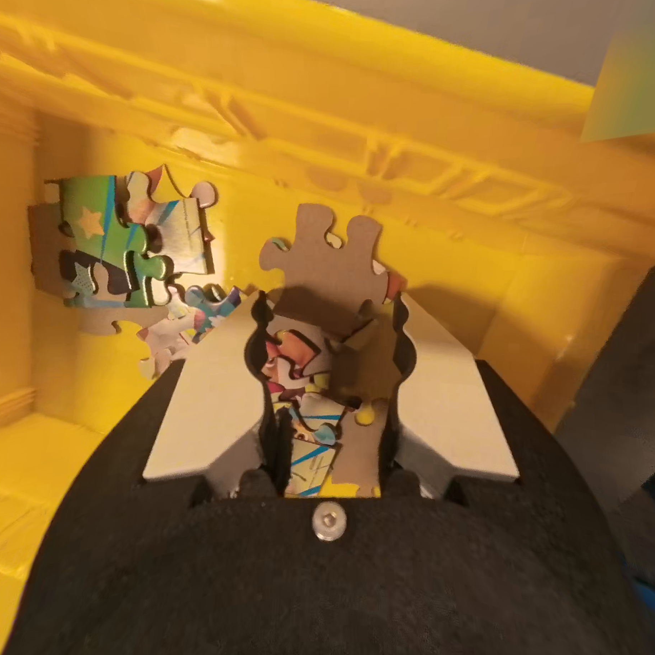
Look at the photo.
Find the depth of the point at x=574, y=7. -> 119 millimeters
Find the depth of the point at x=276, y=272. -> 159 millimeters
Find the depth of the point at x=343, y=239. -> 152 millimeters
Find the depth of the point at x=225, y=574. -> 45 millimeters
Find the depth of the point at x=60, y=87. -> 109 millimeters
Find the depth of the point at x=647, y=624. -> 999 millimeters
